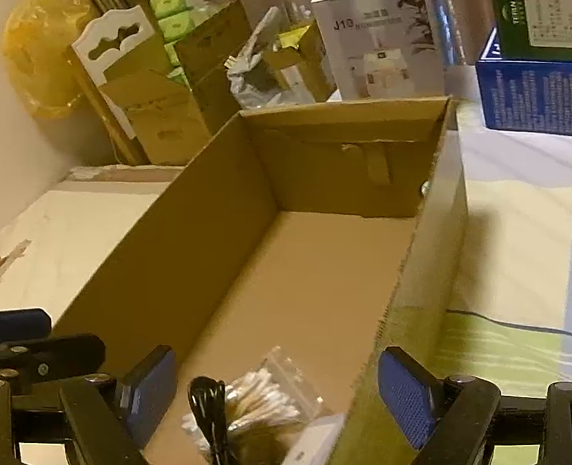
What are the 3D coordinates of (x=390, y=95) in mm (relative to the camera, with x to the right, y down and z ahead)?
(132, -172, 580)

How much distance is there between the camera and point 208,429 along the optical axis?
11.92 inches

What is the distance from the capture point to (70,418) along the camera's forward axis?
0.07 meters

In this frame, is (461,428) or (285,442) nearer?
(461,428)

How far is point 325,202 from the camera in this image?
493mm

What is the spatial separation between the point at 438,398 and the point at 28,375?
0.16 metres

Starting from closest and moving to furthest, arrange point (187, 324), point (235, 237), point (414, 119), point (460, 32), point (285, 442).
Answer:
1. point (285, 442)
2. point (414, 119)
3. point (187, 324)
4. point (235, 237)
5. point (460, 32)

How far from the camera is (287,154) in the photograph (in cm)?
47.0

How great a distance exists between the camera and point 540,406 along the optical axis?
0.268ft

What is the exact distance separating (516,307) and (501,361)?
52 millimetres

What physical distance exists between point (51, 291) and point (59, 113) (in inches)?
25.51

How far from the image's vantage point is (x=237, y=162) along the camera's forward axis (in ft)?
1.52

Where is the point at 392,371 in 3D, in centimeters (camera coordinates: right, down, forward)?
(2.8, 3.7, 12.1)

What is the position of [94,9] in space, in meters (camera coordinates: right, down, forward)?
(-0.635, -0.748, 1.396)

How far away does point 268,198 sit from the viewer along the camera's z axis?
1.687 ft

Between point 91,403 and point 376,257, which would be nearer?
point 91,403

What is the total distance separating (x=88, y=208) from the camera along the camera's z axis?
1.36 metres

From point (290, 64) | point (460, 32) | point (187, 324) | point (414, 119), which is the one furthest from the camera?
point (460, 32)

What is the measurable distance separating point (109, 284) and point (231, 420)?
133 millimetres

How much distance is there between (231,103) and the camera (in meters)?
1.29

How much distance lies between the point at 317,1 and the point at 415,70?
143mm

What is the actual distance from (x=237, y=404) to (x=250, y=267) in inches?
6.80

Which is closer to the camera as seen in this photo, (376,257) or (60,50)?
(376,257)
